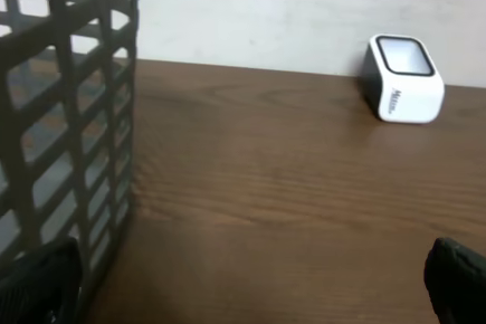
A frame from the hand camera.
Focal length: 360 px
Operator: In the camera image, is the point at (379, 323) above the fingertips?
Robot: no
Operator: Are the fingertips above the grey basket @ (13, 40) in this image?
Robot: no
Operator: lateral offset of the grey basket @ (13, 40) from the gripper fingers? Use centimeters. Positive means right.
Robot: -7.1
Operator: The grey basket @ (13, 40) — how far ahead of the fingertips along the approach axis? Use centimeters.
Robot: 4.0
